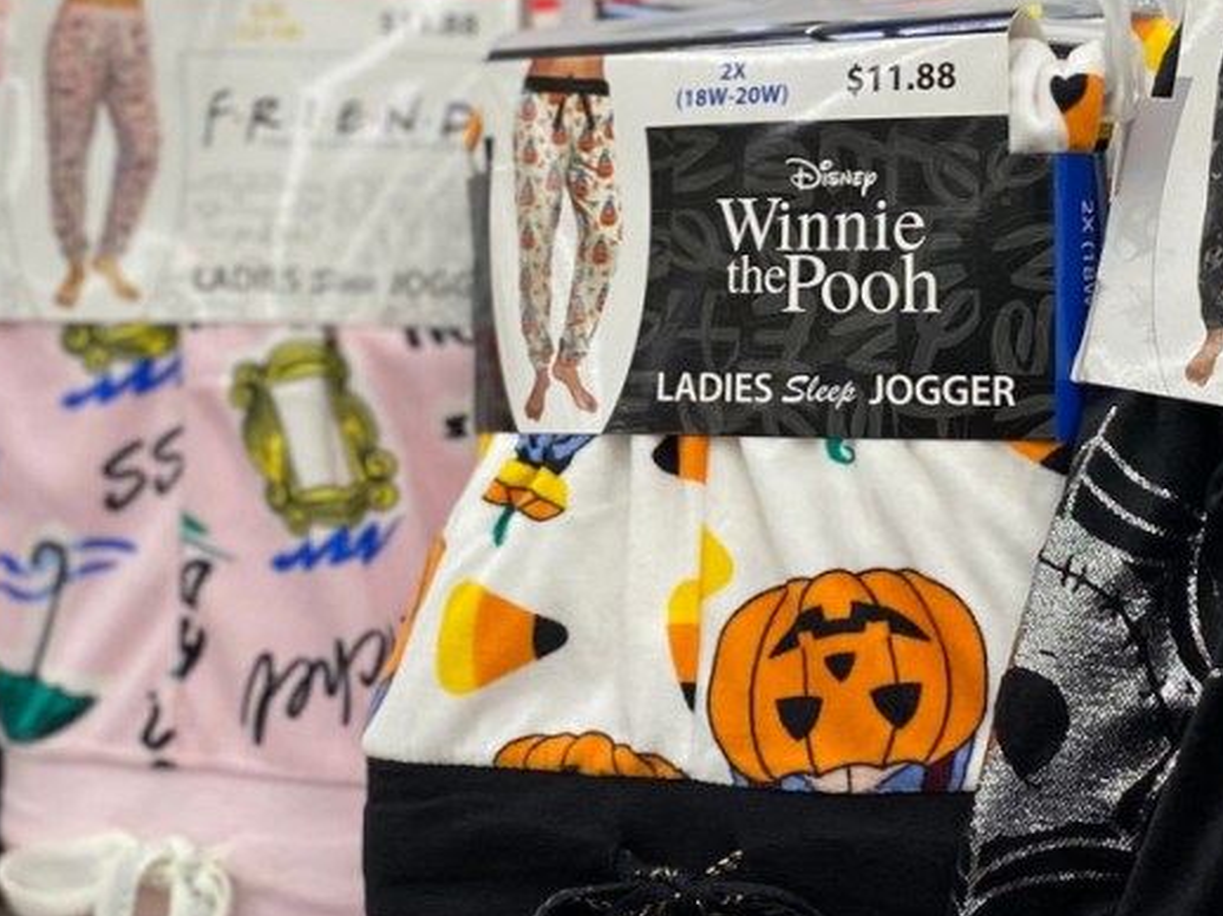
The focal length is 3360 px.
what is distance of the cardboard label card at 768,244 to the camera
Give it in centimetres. Roughly 114.2 cm.
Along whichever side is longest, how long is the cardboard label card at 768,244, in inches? It measures roughly 7.5 in.
